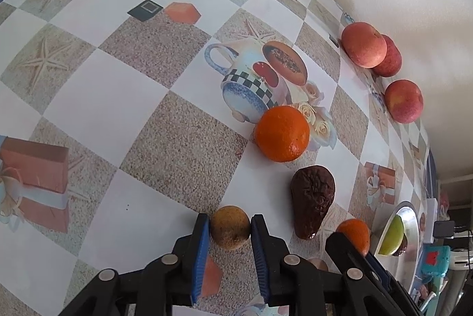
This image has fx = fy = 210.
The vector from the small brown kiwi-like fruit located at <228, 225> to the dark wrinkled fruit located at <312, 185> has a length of 2.5 in.
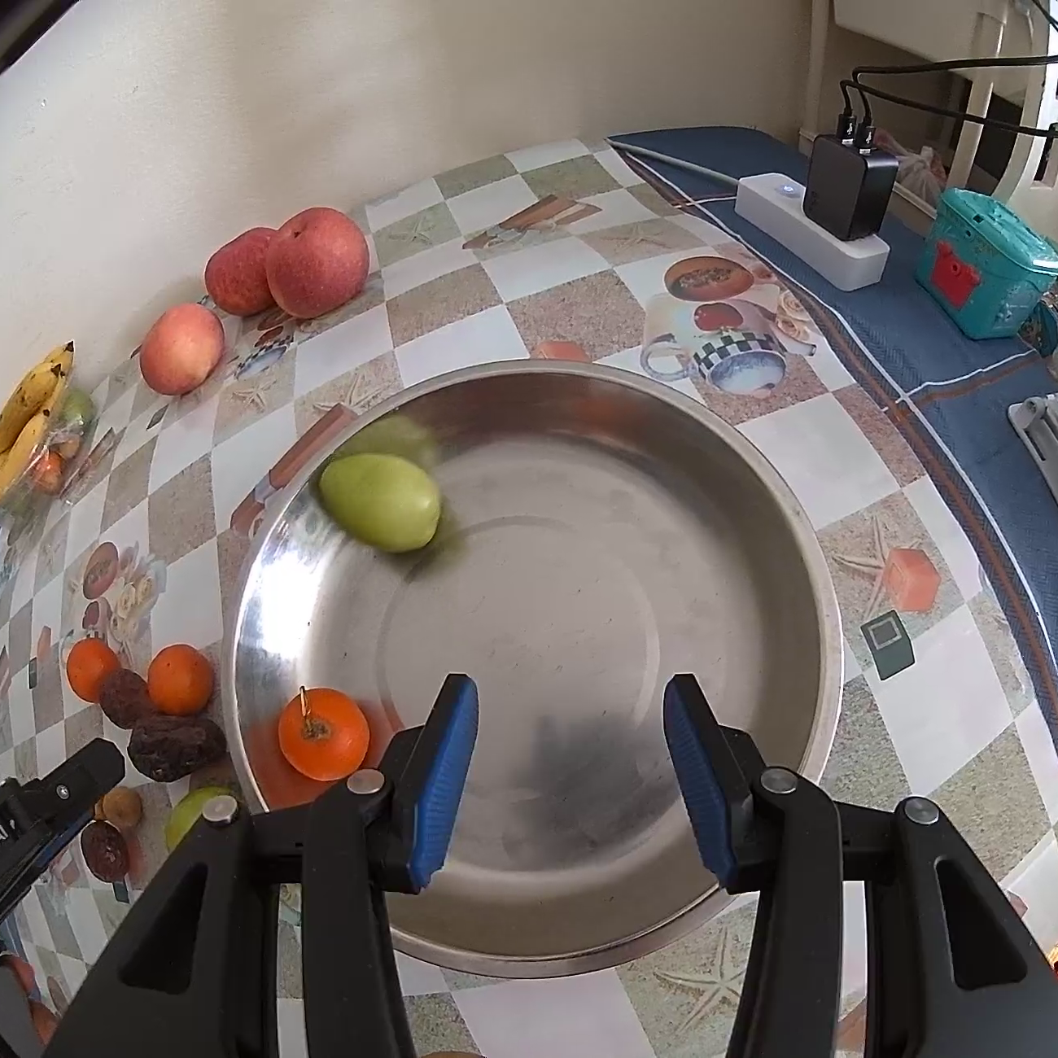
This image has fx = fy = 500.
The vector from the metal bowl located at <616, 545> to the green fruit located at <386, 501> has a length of 3.7 in.
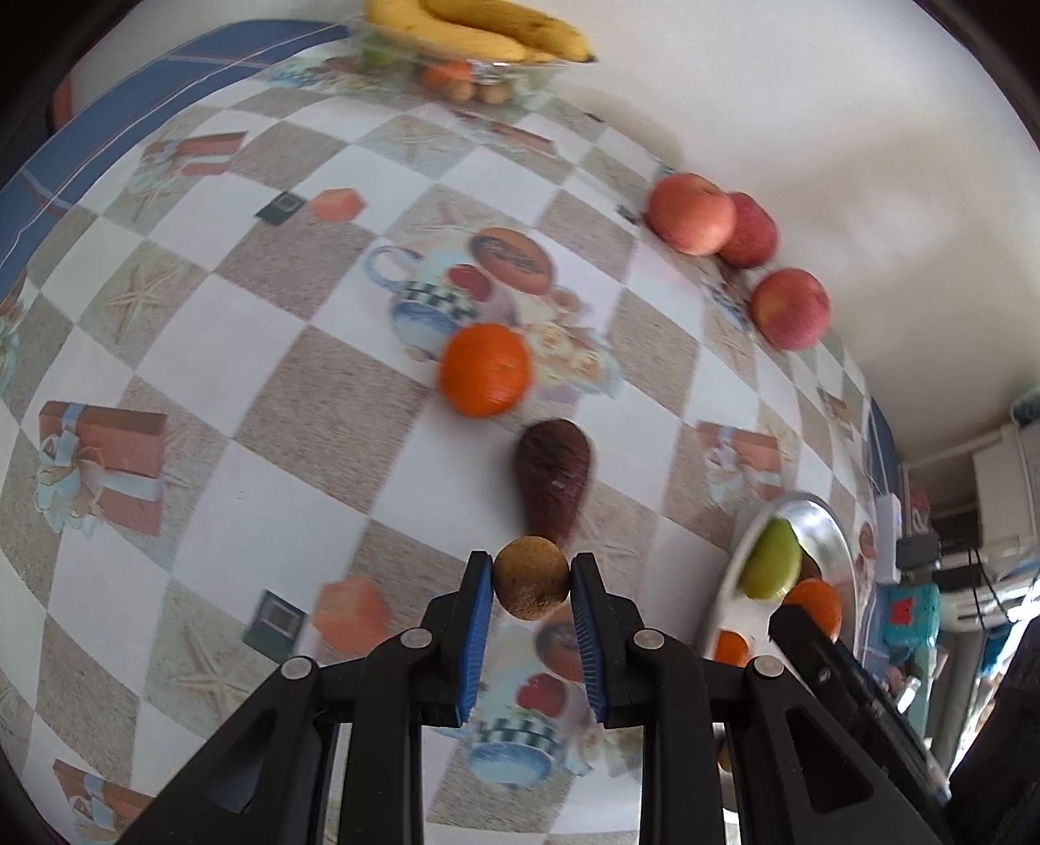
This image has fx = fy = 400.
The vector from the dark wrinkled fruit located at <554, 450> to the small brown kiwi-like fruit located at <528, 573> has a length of 2.3 in.
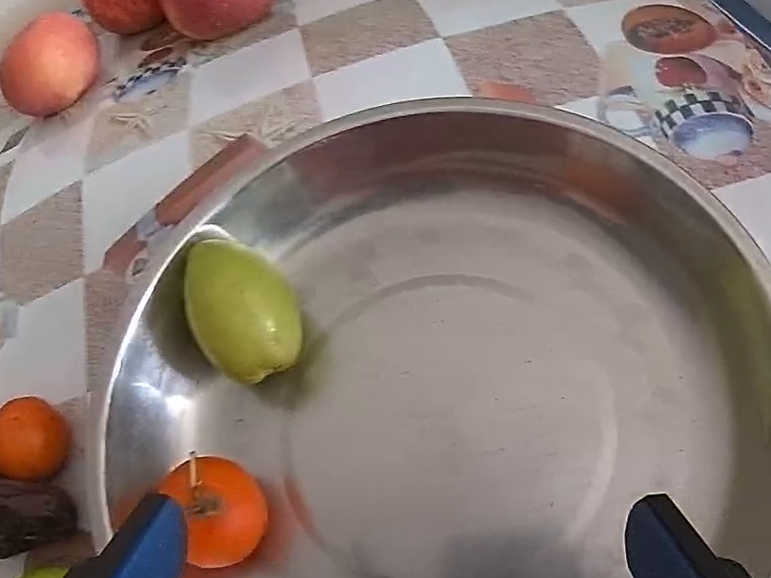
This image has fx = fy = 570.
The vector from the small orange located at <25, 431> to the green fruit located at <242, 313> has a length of 4.1 in.
